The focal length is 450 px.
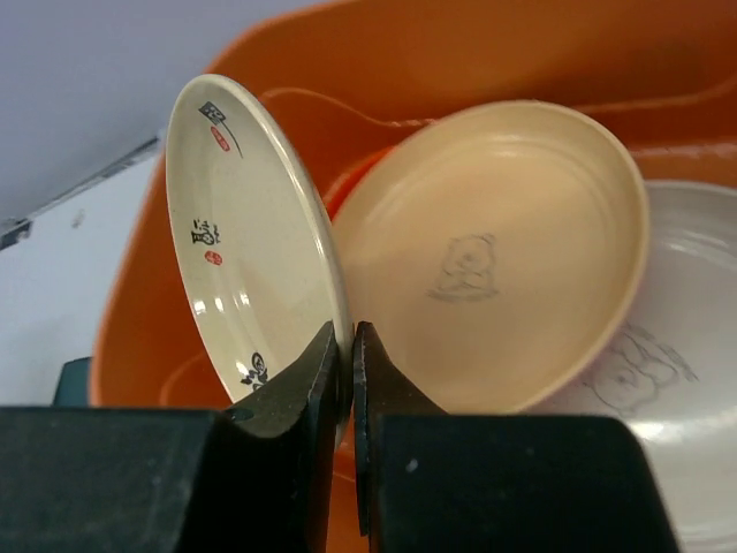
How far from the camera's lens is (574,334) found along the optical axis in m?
0.22

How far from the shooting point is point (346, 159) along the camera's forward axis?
38.1 centimetres

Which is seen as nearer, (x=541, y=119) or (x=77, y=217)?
(x=541, y=119)

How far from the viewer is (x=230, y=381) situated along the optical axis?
218 millimetres

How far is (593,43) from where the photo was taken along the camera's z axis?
22.9 centimetres

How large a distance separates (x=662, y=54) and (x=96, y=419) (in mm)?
283

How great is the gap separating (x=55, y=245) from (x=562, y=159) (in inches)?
29.74

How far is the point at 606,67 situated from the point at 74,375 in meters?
0.60

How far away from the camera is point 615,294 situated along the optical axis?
0.691 ft

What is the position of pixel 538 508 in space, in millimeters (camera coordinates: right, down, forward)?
(11, 15, 30)

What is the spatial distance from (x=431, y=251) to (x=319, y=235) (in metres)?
0.17

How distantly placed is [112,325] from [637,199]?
0.29m

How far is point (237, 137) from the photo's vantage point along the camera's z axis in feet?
0.56

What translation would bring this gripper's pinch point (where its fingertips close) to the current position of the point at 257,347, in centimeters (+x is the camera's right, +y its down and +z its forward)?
(-4.7, 1.4, 6.7)

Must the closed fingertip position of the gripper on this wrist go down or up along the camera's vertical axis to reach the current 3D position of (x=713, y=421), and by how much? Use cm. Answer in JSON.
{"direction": "down", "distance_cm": 4.8}

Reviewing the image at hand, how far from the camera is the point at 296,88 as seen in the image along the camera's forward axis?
0.32 m

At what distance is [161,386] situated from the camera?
28.6 cm

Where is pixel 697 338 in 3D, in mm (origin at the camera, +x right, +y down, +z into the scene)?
(164, 27, 222)

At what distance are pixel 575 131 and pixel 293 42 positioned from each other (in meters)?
0.18

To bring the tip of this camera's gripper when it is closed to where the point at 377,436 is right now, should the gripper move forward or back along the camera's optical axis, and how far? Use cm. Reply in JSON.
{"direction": "back", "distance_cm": 11.6}

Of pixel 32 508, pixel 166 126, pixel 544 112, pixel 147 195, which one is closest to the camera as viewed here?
pixel 32 508

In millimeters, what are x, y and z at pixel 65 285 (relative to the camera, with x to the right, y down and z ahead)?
(-443, 2, 651)

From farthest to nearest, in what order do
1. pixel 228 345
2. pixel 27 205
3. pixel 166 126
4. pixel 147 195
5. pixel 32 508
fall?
pixel 27 205
pixel 166 126
pixel 147 195
pixel 228 345
pixel 32 508

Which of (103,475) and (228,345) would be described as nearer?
(103,475)

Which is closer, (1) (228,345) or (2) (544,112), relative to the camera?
(1) (228,345)

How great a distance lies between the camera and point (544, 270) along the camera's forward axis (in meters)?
0.24

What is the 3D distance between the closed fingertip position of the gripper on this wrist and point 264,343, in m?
0.08
